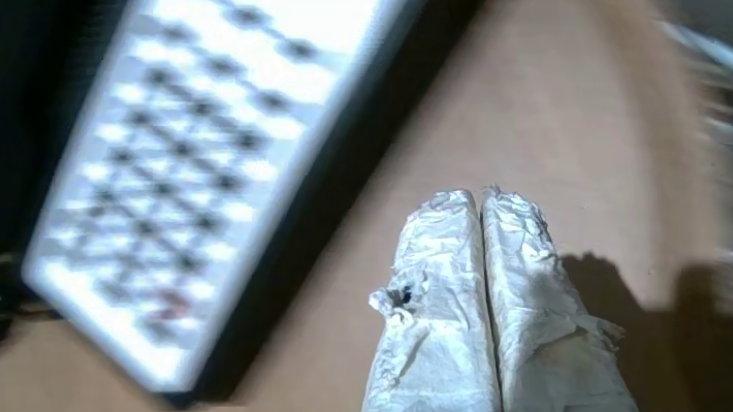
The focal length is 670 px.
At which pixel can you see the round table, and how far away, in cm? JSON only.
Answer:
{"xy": [582, 136], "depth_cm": 21.3}

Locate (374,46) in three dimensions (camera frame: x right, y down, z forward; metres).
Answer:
(0.003, -0.047, 0.200)

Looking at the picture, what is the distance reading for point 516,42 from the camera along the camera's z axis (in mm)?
224

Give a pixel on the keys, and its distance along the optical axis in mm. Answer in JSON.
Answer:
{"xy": [191, 147], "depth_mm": 223}

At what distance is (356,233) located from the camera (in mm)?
241

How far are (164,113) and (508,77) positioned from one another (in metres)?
0.12

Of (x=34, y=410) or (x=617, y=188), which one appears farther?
(x=34, y=410)

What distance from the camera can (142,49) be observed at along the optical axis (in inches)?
9.06

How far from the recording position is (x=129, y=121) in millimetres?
234

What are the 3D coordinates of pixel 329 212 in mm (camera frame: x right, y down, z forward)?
(-12, 3, 230)

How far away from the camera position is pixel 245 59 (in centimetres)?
21.4

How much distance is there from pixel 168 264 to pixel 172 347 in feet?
0.09

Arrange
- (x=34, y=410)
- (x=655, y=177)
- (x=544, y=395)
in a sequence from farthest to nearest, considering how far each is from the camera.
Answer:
(x=34, y=410)
(x=655, y=177)
(x=544, y=395)

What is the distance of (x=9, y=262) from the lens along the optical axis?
10.34 inches

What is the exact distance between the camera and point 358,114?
0.679 feet

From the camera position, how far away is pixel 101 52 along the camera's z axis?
23.8 centimetres

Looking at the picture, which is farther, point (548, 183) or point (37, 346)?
point (37, 346)

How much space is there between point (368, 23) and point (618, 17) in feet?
0.27

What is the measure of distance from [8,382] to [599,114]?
261 mm
